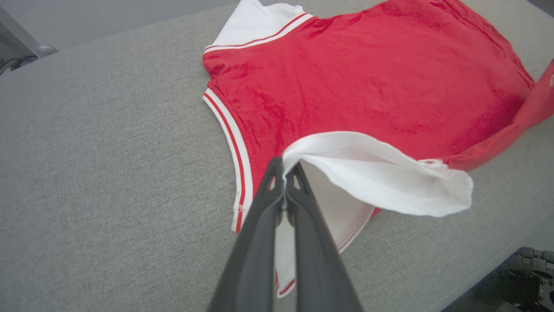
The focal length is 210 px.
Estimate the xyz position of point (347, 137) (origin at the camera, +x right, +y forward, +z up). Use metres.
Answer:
(0.041, 0.123, 0.006)

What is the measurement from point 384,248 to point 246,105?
0.654ft

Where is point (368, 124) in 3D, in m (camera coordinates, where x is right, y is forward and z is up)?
(0.103, 0.237, 0.027)

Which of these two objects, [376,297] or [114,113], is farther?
[114,113]

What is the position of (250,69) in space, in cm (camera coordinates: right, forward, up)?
(-3.2, 26.1, 9.7)

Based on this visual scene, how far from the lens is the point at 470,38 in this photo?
0.312 metres

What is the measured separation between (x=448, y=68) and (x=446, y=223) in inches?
8.26

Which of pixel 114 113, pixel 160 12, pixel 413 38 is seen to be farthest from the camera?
pixel 160 12

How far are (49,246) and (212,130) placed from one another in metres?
0.182

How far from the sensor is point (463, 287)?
0.194 m

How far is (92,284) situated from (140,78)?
0.226 metres

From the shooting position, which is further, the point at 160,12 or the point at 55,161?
the point at 160,12

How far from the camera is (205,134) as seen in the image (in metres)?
0.228

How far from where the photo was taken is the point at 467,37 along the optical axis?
311 millimetres

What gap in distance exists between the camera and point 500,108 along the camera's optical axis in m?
0.259

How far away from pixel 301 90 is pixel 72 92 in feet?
0.947

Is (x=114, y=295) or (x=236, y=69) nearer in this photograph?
(x=114, y=295)

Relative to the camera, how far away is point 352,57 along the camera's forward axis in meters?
0.281

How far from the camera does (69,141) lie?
0.733 feet

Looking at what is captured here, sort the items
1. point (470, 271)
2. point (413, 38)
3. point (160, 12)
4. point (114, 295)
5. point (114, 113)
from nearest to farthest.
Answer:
point (114, 295), point (470, 271), point (114, 113), point (413, 38), point (160, 12)

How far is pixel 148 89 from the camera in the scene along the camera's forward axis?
25.5cm

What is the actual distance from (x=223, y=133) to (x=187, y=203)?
7.9cm

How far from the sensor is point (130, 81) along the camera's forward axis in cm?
26.2
